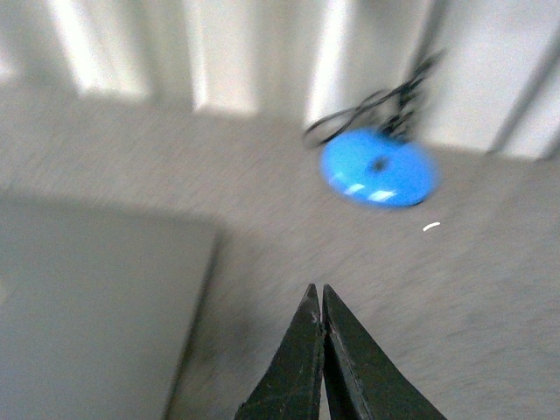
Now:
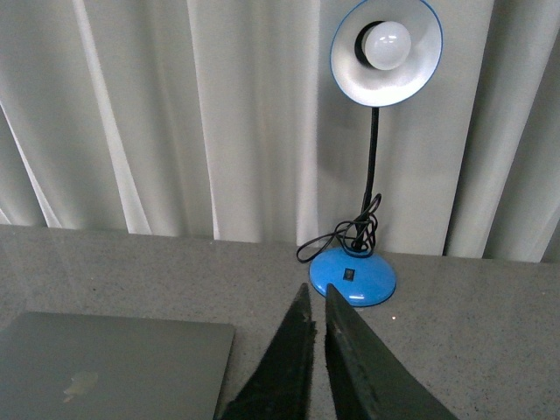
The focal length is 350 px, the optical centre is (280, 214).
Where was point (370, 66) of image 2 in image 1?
out of view
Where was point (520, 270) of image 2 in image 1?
out of view
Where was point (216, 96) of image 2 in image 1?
out of view
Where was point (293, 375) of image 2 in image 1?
on the gripper
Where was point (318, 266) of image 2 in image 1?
[336, 152]
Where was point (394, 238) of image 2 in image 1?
[440, 121]
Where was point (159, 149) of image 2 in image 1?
out of view
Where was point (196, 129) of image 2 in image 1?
out of view
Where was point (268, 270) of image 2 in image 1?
[269, 150]
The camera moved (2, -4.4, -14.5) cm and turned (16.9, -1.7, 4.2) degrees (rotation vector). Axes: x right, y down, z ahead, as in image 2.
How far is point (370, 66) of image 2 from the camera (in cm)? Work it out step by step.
Match in image 1: out of view, so can't triangulate
Depth by eye: about 39.6 cm
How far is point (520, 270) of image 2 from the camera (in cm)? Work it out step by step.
Match in image 1: out of view, so can't triangulate
Depth by eye: about 59.5 cm
